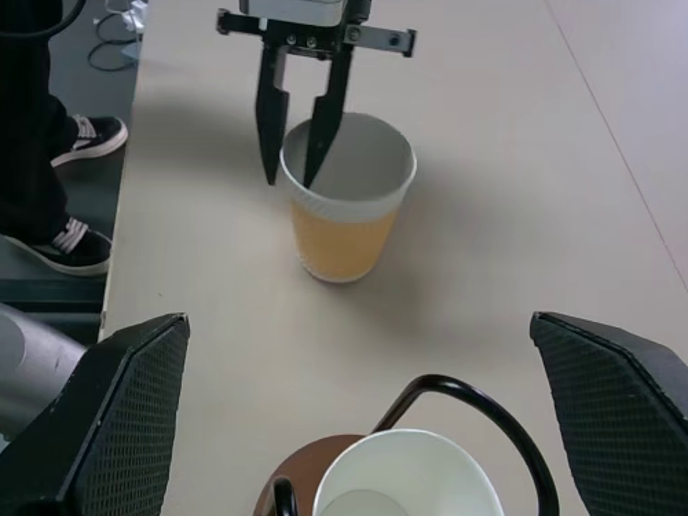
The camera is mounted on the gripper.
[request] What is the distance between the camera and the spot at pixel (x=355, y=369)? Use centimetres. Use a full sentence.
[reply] The estimated depth of the spot at pixel (x=355, y=369) from the camera is 32.5 cm.
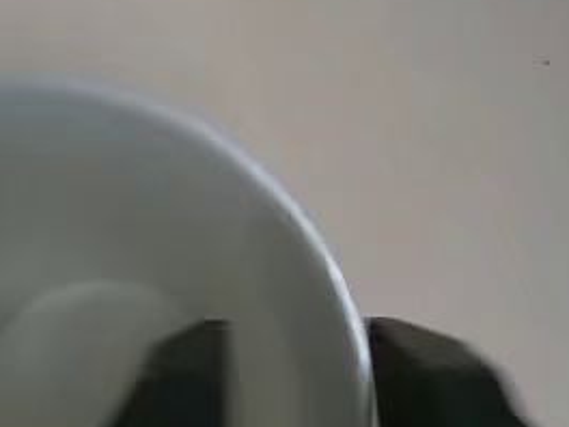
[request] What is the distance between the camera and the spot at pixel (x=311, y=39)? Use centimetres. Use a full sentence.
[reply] The estimated depth of the spot at pixel (x=311, y=39) from the camera is 19.9 cm.
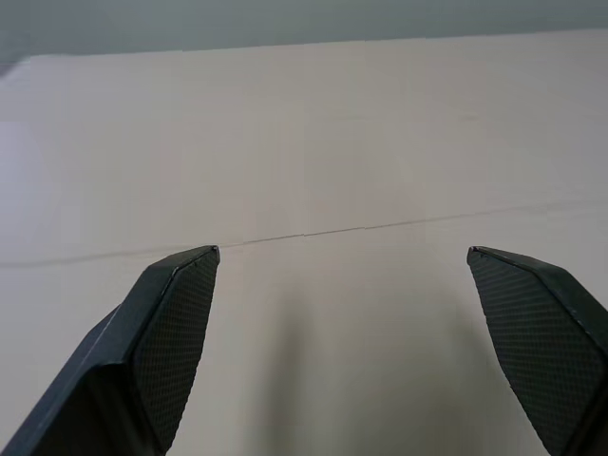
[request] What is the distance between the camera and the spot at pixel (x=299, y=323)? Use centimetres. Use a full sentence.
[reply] The estimated depth of the spot at pixel (x=299, y=323) from the camera is 18.4 cm.
